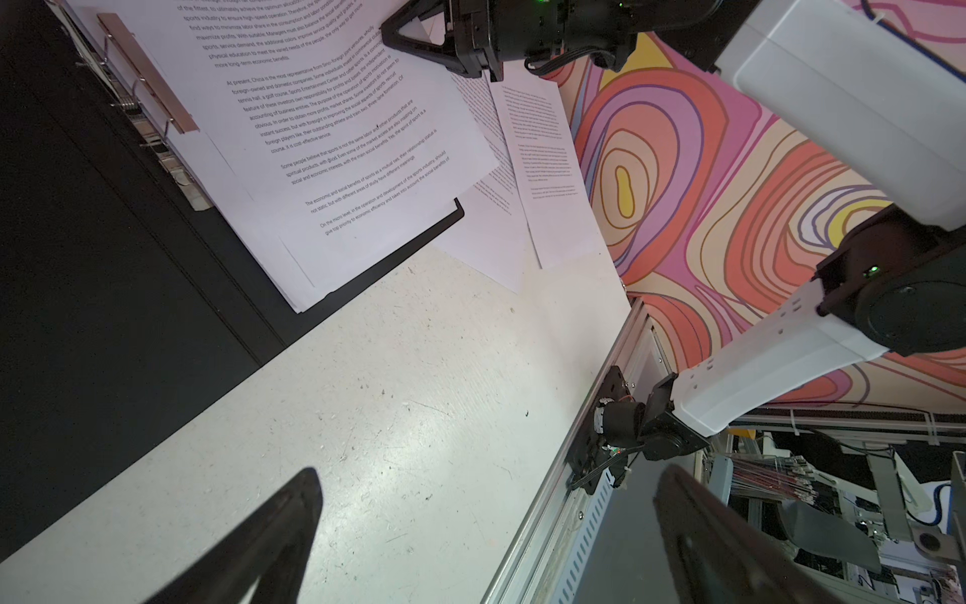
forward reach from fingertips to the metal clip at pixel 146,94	0.195 metres
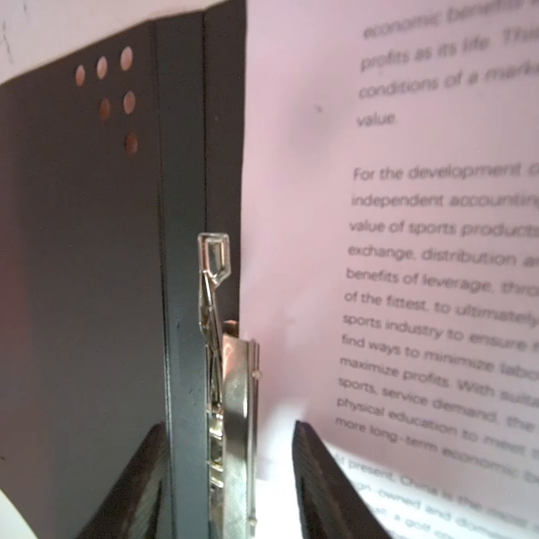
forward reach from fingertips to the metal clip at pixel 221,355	0.031 metres
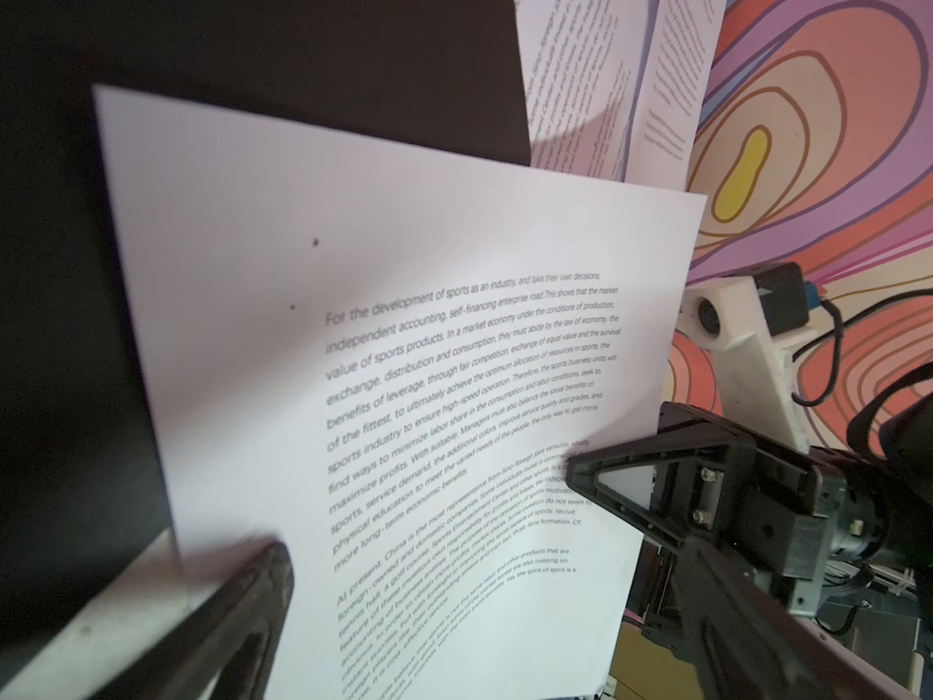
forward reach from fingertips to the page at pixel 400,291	0.039 metres
